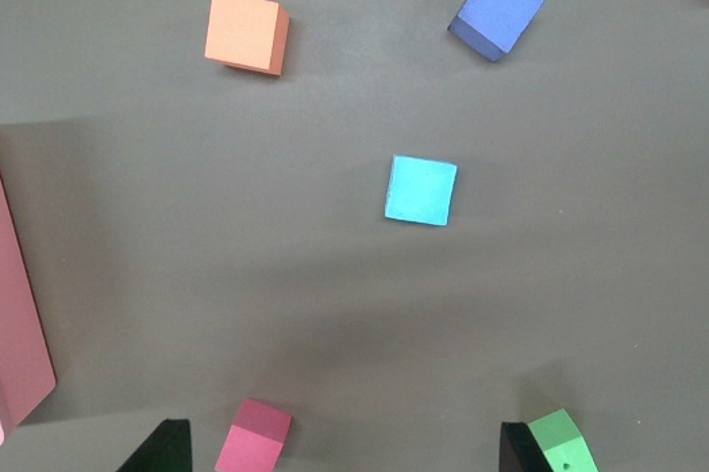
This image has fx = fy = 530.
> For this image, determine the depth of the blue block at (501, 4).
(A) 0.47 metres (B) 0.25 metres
(A) 0.47 metres
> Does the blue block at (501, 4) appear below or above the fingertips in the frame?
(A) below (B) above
(B) above
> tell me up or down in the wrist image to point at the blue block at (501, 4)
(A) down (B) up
(B) up
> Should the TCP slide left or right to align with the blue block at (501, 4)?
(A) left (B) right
(B) right
